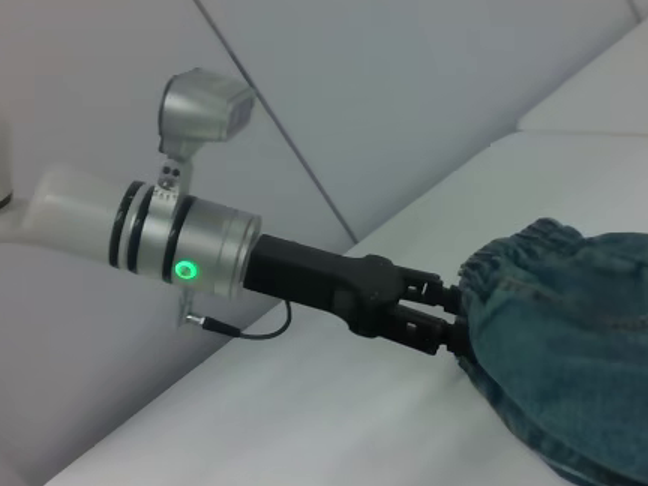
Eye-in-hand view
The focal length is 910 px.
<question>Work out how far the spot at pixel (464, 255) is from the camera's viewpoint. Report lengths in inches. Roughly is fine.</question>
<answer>It's 28 inches away.</answer>
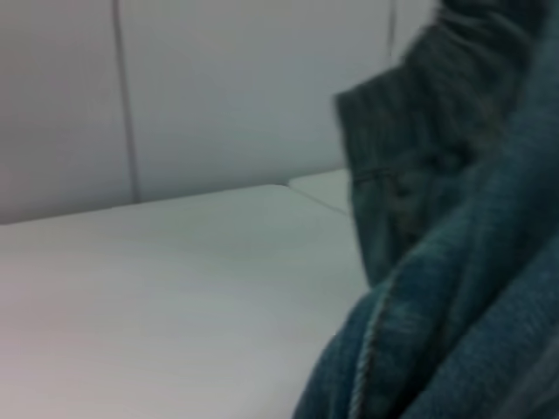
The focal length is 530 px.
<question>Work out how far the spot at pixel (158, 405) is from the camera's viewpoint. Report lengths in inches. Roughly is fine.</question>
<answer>It's 12 inches away.</answer>
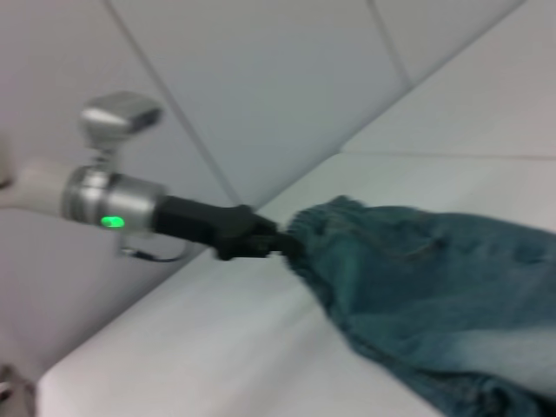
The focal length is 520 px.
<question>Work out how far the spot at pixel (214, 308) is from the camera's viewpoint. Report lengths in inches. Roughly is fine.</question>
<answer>It's 26 inches away.</answer>
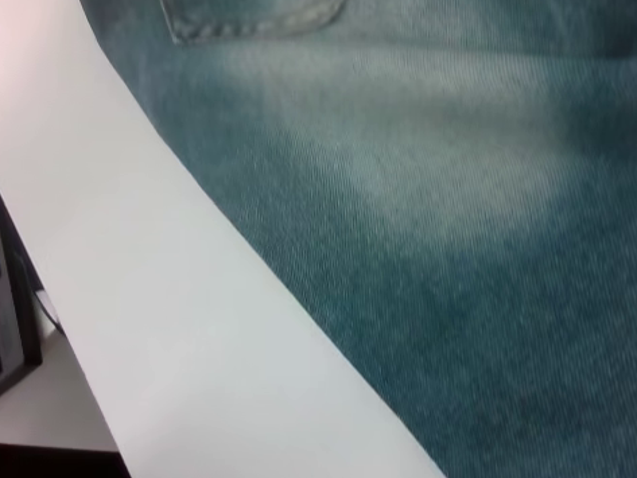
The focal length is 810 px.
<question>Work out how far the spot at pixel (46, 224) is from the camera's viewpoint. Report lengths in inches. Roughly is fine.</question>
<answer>It's 14 inches away.</answer>
